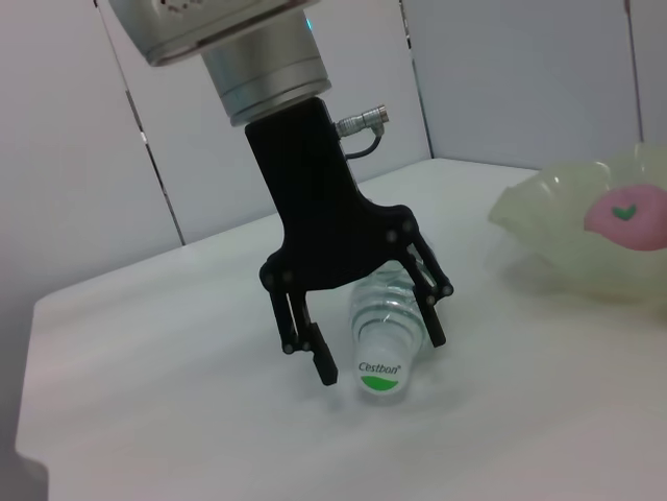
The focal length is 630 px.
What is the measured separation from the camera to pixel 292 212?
0.331 meters

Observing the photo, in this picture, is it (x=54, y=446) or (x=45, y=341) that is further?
(x=45, y=341)

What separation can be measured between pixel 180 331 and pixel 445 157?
534 millimetres

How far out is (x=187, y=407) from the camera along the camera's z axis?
0.445 metres

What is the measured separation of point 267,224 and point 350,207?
53.3 centimetres

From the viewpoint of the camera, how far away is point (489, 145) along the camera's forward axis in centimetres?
84.7

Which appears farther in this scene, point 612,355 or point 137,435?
point 137,435

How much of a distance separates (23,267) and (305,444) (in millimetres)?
592

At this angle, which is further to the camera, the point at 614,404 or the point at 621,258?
the point at 621,258

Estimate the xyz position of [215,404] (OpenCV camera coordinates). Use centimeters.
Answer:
(-8.7, 10.5, 43.8)

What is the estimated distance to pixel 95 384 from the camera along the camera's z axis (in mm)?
519

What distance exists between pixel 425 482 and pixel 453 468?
0.016 meters

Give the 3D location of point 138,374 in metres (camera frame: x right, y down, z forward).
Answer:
(-0.165, 0.100, 0.518)

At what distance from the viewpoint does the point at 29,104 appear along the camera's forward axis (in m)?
0.771

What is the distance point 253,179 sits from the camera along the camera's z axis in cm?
89.7

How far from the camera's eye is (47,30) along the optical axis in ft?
2.489

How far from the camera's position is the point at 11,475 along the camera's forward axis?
34.05 inches

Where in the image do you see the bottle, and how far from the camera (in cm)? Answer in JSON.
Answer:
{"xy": [384, 313], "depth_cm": 39.3}
